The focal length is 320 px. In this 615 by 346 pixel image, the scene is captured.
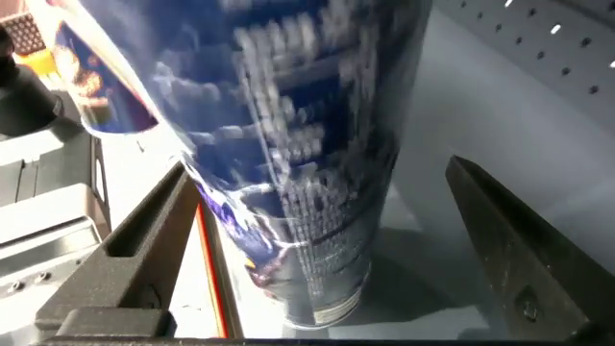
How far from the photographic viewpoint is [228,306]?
188mm

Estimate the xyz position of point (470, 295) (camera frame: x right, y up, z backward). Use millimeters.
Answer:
(95, -71, -181)

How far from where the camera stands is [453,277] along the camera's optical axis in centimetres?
18.7

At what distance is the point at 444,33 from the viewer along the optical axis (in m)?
0.320

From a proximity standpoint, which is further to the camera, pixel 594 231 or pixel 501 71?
pixel 501 71

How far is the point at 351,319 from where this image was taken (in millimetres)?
182

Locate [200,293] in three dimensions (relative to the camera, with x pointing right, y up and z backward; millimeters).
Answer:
(-70, -80, -205)

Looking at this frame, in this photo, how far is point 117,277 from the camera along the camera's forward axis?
7.2 centimetres

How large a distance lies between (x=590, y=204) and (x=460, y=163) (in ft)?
0.537

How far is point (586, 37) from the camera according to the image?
226 mm

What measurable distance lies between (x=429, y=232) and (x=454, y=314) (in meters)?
0.050

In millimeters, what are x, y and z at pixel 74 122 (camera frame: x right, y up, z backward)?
(-336, 72, -450)

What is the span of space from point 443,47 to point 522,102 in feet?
0.307

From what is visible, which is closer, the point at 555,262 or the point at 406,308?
the point at 555,262

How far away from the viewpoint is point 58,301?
2.63 inches

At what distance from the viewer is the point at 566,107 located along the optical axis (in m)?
0.247

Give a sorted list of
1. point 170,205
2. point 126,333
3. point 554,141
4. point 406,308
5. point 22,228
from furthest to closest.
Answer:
point 22,228, point 554,141, point 406,308, point 170,205, point 126,333

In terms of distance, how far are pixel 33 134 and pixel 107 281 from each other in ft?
1.600

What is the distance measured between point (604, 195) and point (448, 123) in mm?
110

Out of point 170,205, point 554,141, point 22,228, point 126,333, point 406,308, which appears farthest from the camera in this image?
point 22,228

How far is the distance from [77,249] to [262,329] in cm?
28.9

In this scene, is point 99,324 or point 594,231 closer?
point 99,324

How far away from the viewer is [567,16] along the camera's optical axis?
0.233m
